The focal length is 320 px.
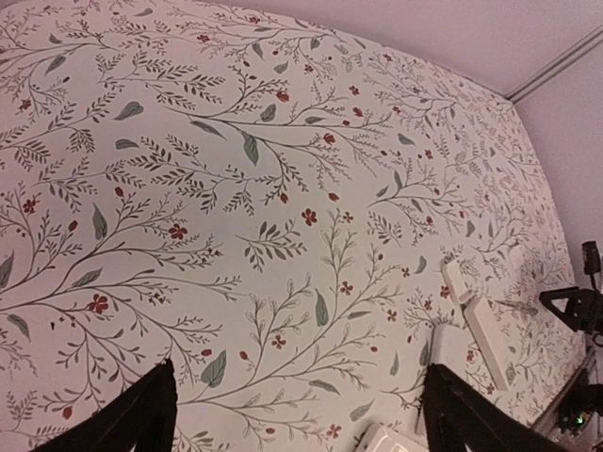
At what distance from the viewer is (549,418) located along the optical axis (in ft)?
1.29

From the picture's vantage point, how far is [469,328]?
363 millimetres

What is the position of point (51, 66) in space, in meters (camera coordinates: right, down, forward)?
(-0.267, -0.168, 0.247)

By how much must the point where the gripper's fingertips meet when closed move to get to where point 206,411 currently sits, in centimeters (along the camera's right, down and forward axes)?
(-7.4, 10.0, 12.5)

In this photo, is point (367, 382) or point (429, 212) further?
point (429, 212)

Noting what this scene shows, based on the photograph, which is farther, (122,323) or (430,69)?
(430,69)

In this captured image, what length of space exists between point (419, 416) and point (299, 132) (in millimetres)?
344

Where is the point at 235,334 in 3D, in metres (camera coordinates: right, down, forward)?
(-0.053, 0.093, 0.251)

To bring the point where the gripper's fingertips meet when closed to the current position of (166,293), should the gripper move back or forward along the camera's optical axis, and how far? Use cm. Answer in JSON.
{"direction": "forward", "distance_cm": 14.5}

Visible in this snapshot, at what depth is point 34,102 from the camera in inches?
9.08

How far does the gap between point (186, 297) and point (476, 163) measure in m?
0.50

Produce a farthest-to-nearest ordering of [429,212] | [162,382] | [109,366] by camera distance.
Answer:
[429,212], [109,366], [162,382]

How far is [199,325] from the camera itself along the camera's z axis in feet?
0.79

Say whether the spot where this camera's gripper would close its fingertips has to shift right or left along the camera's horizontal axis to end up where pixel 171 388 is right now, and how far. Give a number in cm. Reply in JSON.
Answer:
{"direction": "left", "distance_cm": 4.2}

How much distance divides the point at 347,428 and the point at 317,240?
0.19 meters

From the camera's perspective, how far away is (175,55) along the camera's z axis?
0.32 meters

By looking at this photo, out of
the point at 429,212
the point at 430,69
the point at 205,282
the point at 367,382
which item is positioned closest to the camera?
the point at 205,282

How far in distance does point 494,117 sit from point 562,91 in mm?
285

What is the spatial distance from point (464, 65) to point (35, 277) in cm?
81.1

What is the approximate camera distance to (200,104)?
0.31 meters

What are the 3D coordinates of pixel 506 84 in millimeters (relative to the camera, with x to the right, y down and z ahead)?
(557, -370, 685)

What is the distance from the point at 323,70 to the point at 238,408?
1.338 feet

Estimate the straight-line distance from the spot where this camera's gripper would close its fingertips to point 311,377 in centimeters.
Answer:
19.1

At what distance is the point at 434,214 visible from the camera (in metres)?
0.40

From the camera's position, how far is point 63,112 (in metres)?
0.24

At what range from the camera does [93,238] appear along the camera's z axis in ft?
0.74

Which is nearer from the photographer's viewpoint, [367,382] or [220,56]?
[367,382]
